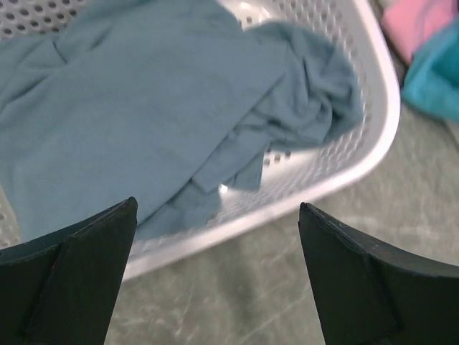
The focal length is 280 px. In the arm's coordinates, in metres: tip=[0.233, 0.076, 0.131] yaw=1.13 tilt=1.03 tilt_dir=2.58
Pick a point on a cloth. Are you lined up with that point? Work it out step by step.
Cloth: pixel (156, 103)
Going straight down, the gripper lands at: (203, 209)
Offset right in the image: about -0.041 m
Offset up in the image: about 0.090 m
Image right, in the arm's axes = (cos(yaw), sin(yaw)) = (cos(1.13), sin(1.13)) = (0.427, 0.904)
Image up, in the arm's axes = (-sin(yaw), cos(yaw)) = (-0.904, 0.427)
Move = offset right * image right + offset up * image up = -0.041 * (0.427, 0.904) + 0.090 * (-0.904, 0.427) = (-0.099, 0.001) m
New position = tip + move = (0.233, 0.076) + (-0.099, 0.001) = (0.134, 0.077) m
Distance to move = sqrt((-0.099)^2 + 0.001^2) = 0.099 m
Lined up (within 0.02 m)? 0.099 >= 0.02, so no
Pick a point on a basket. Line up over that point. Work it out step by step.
Basket: pixel (320, 179)
Going straight down, the gripper lands at: (203, 209)
Offset right in the image: about 0.084 m
Offset up in the image: about 0.023 m
Image right, in the arm's axes = (cos(yaw), sin(yaw)) = (cos(1.13), sin(1.13)) = (0.427, 0.904)
Image up, in the arm's axes = (-sin(yaw), cos(yaw)) = (-0.904, 0.427)
Move = offset right * image right + offset up * image up = 0.084 * (0.427, 0.904) + 0.023 * (-0.904, 0.427) = (0.015, 0.086) m
New position = tip + move = (0.233, 0.076) + (0.015, 0.086) = (0.248, 0.162) m
Distance to move = sqrt(0.015^2 + 0.086^2) = 0.087 m
Lined up already (within 0.02 m)? 0.087 >= 0.02, so no
